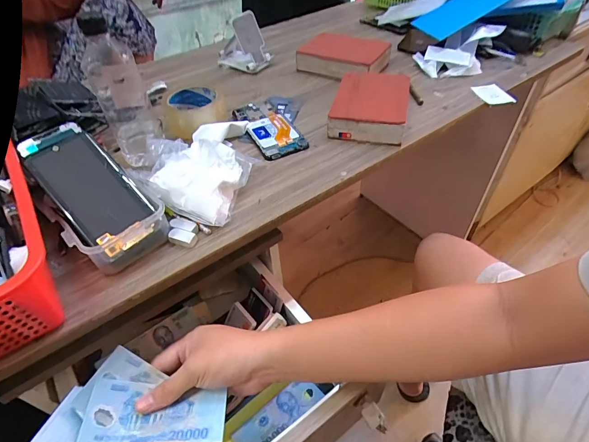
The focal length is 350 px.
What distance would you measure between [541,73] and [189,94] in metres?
0.665

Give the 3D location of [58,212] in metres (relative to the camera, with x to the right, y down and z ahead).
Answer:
(-0.260, -0.009, 0.391)

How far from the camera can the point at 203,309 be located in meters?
0.587

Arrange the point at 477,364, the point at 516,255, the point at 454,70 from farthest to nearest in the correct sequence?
the point at 516,255 > the point at 454,70 > the point at 477,364

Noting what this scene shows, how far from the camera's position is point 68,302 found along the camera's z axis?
371 mm

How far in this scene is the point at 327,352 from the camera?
0.365m

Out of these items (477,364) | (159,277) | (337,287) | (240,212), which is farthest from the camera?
(337,287)

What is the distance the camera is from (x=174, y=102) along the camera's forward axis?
58.6 centimetres

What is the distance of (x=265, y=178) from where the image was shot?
494mm

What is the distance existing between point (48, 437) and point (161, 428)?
9.6 centimetres

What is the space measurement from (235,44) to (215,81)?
10.2 centimetres

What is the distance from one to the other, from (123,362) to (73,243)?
0.437 feet

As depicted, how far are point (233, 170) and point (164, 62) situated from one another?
0.493m

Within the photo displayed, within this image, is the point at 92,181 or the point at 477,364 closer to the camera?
the point at 477,364

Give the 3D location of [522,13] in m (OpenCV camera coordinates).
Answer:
(0.443, -0.401, 0.692)

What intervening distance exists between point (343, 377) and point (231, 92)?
1.873 ft

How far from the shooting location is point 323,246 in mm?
1319

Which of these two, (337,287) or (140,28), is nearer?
(140,28)

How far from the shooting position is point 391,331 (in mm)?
361

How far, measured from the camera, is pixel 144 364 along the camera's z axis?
0.375m

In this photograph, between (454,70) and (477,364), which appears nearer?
(477,364)

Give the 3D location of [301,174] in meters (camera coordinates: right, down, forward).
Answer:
(0.010, -0.063, 0.487)

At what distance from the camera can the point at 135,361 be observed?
1.218ft
